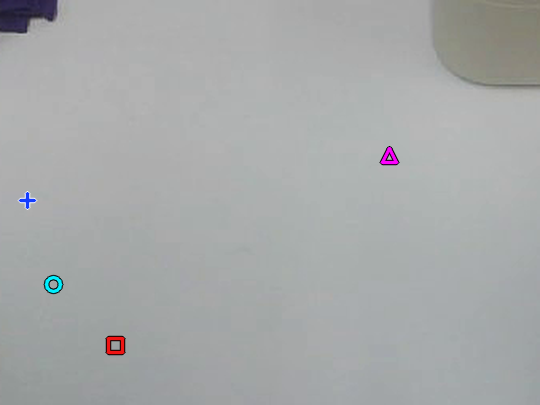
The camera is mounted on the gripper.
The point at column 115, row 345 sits 37 centimeters from the camera.
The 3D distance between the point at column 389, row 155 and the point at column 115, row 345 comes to 17 centimeters.
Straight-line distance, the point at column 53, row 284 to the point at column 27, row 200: 5 centimeters.
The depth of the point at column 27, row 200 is 42 centimeters.
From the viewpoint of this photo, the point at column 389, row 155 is 42 centimeters away.
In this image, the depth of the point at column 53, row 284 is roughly 39 centimeters.
